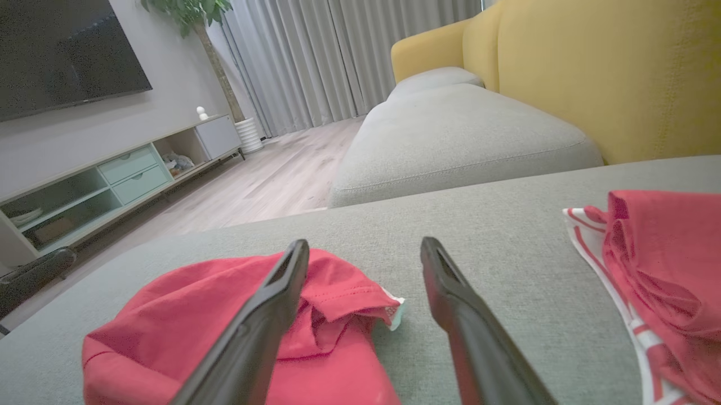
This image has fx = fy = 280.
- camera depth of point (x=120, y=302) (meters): 0.337
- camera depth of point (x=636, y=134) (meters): 0.448
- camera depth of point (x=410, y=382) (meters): 0.161
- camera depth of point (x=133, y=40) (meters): 2.259
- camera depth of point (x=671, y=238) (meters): 0.149
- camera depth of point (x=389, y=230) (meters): 0.311
